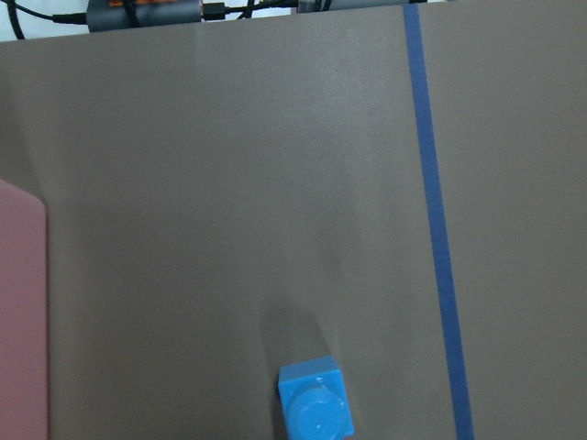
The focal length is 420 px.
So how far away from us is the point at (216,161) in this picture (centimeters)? Approx. 25.9 centimetres
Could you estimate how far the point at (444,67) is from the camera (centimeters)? Approx. 27.1 centimetres
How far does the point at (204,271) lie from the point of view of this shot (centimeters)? Approx. 25.0 centimetres
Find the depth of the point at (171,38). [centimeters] Approx. 27.0 centimetres
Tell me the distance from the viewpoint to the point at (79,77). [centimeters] Approx. 26.5 centimetres
